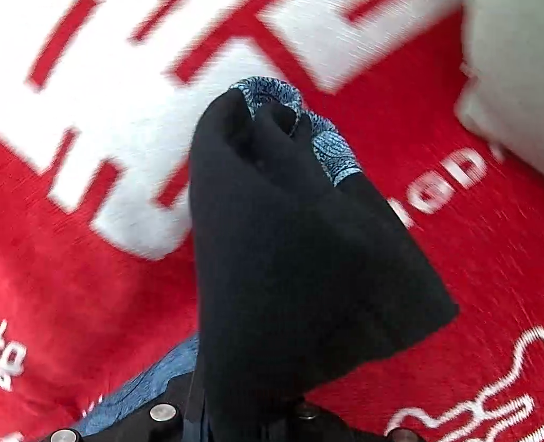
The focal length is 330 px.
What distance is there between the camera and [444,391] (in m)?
0.150

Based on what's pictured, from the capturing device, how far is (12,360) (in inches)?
10.02

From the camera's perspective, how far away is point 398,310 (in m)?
0.071

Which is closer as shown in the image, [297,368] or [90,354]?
[297,368]

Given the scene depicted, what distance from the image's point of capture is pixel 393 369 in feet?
0.577

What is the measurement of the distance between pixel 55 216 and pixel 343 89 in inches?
8.84

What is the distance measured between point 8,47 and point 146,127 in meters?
0.122

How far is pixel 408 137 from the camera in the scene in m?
0.231

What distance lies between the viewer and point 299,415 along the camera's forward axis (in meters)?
0.076

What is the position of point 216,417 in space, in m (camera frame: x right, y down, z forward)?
(-0.014, 0.052, 0.073)

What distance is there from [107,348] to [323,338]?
291mm

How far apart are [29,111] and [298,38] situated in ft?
0.603

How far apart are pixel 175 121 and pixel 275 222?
150mm

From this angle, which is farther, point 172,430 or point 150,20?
point 150,20

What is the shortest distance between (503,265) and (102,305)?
0.303 metres

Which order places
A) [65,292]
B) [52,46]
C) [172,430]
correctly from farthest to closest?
[65,292], [52,46], [172,430]

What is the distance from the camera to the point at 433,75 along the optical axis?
0.674 feet

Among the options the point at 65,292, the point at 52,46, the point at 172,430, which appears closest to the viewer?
the point at 172,430

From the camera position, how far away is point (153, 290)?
0.254 meters

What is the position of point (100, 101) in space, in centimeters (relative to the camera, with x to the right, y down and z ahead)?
(-10.6, -8.1, 17.8)

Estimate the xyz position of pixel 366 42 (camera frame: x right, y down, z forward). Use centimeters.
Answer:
(6.6, -12.2, 19.0)

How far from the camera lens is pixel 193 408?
0.241 ft

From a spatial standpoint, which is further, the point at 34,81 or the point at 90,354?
the point at 90,354
